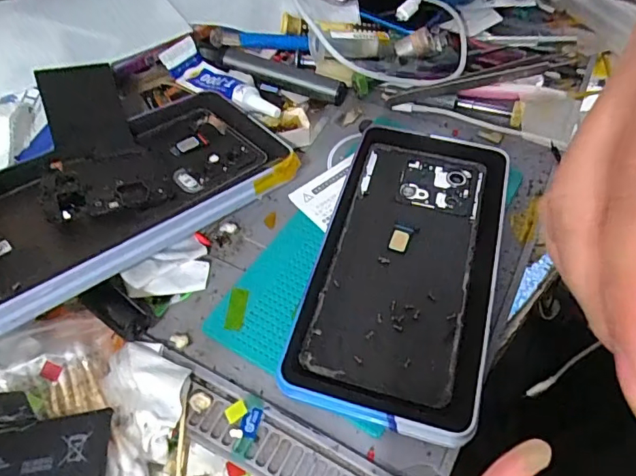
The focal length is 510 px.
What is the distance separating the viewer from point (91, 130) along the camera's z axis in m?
0.31

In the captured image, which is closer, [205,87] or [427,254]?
[427,254]

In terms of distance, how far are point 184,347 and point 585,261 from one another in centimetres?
21.2

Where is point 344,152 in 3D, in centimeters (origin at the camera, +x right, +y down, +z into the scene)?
(1.9, -5.9, 35.6)

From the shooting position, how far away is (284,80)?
14.83 inches

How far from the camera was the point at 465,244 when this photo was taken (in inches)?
11.51

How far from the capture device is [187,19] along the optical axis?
0.38 m

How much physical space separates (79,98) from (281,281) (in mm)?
170

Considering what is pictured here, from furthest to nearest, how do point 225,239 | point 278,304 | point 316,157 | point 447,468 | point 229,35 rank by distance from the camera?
point 229,35, point 316,157, point 225,239, point 278,304, point 447,468

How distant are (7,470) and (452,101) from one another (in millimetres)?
340

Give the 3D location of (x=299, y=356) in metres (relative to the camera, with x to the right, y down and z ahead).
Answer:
(-0.009, 0.060, 0.256)

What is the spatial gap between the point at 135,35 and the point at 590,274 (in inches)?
13.86

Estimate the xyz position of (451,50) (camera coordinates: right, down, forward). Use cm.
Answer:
(9.9, -14.0, 38.0)

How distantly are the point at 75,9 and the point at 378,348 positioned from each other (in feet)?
1.05

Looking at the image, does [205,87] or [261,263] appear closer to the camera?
[261,263]

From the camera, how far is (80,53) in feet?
1.15

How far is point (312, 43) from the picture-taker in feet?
1.26

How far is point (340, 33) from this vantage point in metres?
0.39

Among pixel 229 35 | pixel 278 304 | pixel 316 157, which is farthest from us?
pixel 229 35

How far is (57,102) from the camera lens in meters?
0.31

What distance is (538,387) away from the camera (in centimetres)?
48.5

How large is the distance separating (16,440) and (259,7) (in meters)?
0.34

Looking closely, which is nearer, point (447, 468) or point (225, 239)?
point (447, 468)
